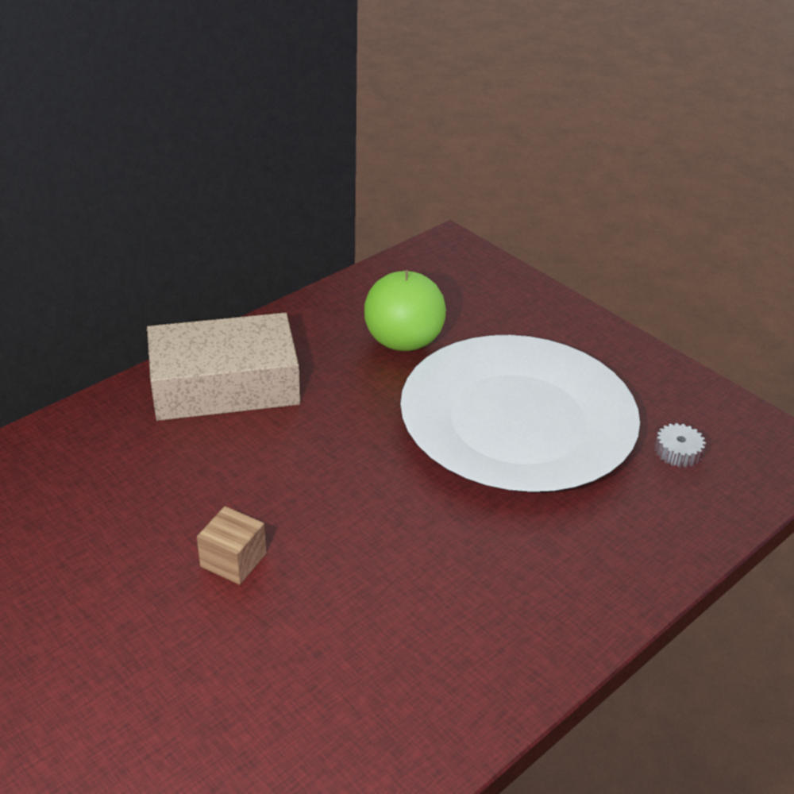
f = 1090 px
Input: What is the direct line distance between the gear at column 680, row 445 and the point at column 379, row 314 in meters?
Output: 0.30
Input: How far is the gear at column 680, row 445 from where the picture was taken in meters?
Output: 0.95
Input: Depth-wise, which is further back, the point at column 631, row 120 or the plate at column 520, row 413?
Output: point at column 631, row 120
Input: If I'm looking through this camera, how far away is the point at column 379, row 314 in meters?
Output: 1.02
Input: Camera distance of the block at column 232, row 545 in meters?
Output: 0.82
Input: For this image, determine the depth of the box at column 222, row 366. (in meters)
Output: 0.96
